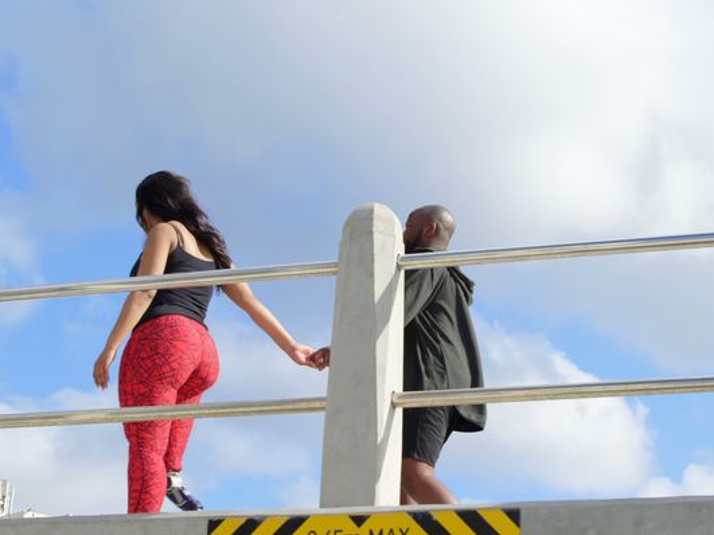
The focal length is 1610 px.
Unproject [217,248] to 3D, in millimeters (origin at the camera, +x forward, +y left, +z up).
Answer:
(7107, 613, 85)

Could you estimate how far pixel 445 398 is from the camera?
225 inches

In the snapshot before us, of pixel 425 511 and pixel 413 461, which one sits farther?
pixel 413 461

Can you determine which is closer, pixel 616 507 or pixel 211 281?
pixel 616 507

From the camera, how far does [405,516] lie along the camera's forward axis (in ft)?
17.8

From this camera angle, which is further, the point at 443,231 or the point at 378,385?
the point at 443,231

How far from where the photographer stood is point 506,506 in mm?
5359

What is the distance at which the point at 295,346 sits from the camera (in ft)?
23.6

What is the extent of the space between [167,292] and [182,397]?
46 centimetres

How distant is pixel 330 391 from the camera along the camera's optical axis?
5.87 m

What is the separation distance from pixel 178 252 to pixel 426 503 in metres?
1.53

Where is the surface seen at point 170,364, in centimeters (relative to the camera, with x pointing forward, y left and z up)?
(663, 77, -40)

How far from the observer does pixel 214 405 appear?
19.6 ft

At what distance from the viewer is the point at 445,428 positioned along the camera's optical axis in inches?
259

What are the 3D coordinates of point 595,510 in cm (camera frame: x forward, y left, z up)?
(523, -78, -79)

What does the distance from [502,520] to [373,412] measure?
68cm

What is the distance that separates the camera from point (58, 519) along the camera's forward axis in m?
5.75

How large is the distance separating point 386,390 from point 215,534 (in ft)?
2.62

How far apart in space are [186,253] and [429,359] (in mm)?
1167

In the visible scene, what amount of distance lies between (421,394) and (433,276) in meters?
0.97

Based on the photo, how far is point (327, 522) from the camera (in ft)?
18.1
